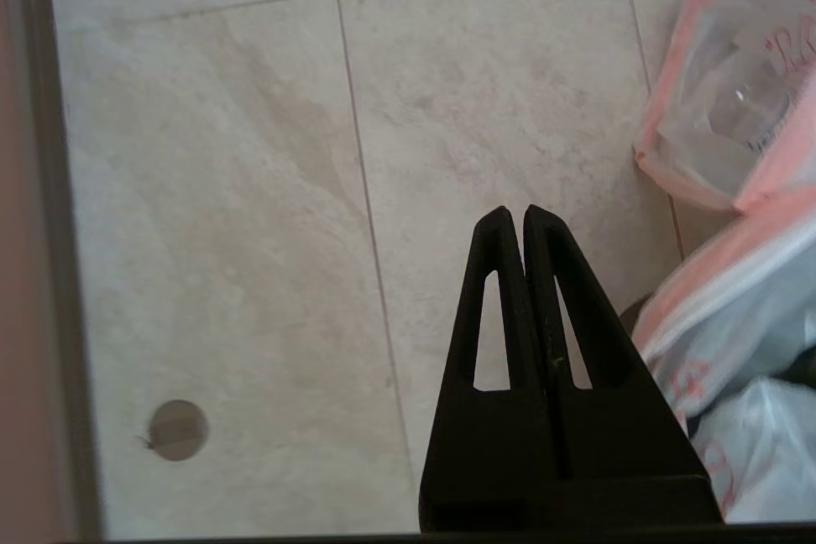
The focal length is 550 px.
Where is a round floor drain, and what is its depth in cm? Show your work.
Pixel: (177, 423)
Endpoints: (163, 458), (191, 403)
Span in the image = √((191 − 163)² + (458 − 403)²) = 62 px
Real span ≈ 6.2 cm
Distance from the camera = focal length × real span ÷ span in the image = 550 × 6.2 ÷ 62 = 55.0 cm
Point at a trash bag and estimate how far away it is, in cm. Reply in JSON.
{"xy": [804, 97], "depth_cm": 27.6}
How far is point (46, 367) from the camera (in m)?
0.53
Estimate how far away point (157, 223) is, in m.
0.58
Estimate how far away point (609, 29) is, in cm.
57.6
